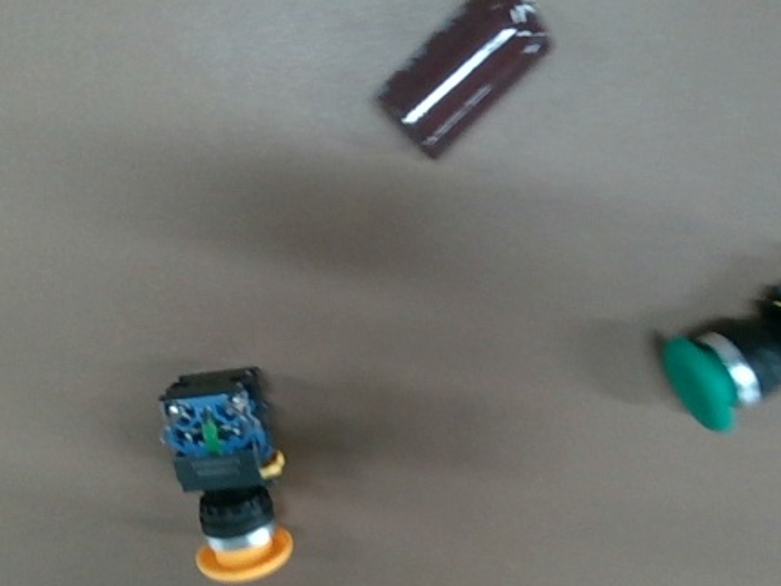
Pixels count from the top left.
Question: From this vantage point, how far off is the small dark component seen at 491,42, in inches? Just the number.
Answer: 8.3

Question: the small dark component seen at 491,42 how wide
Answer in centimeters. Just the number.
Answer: 2.8

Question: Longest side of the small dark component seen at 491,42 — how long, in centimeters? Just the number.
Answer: 5.3

